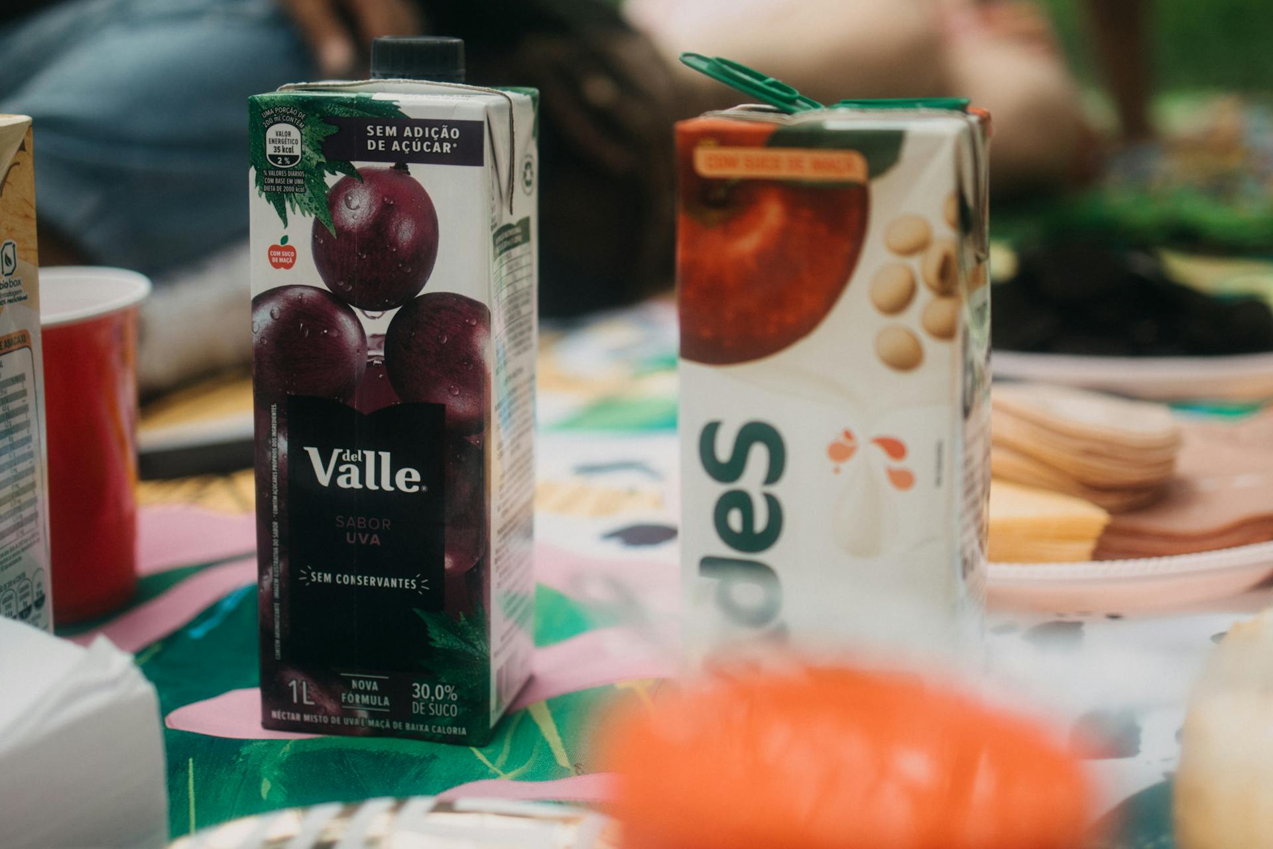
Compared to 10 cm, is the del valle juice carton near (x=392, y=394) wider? Nope.
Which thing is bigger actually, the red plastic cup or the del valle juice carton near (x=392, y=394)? Looks like the del valle juice carton.
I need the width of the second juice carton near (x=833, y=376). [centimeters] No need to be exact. It measures about 8 cm.
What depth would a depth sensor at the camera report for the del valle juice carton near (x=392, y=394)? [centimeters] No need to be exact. 60 cm from the camera.
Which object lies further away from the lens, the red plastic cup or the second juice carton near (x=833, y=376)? The more distant is the red plastic cup.
